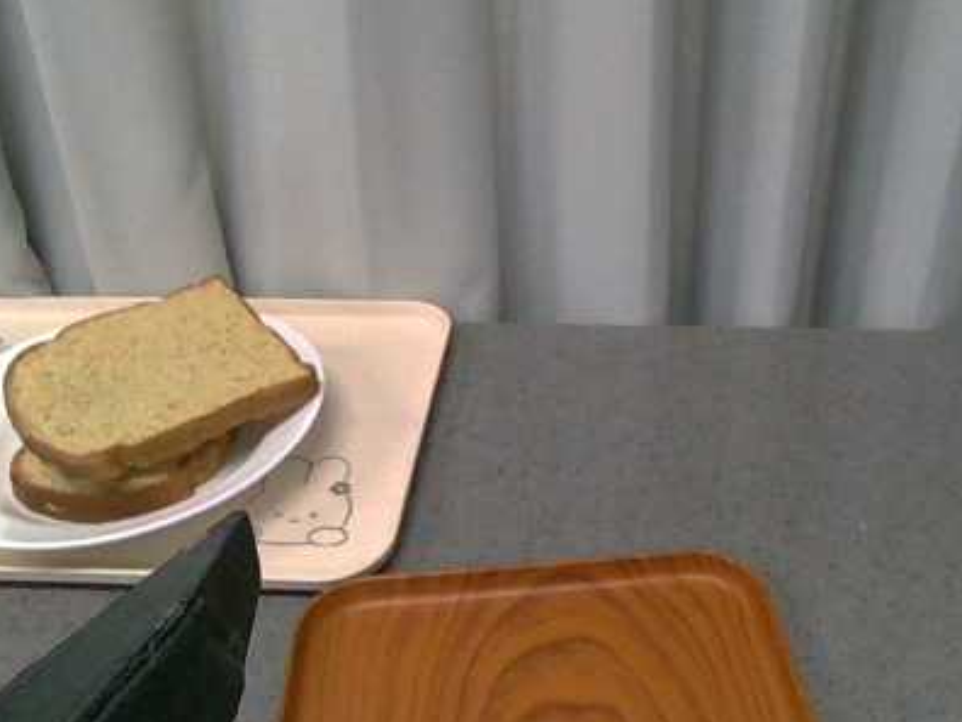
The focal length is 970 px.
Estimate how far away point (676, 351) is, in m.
0.662
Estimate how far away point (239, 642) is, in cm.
9.5
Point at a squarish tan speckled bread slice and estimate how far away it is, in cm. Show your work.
Location: (132, 385)
Edges: (19, 434), (270, 331)
Size in the image = sqrt((270 - 19)^2 + (434 - 331)^2) = 271 px
Actual size: about 13.1 cm
Depth = focal length * actual size / size in the image = 970 * 13.1 / 271 = 46.9 cm
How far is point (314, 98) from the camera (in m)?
0.608
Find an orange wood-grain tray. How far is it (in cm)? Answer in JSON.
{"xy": [596, 720], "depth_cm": 40.1}
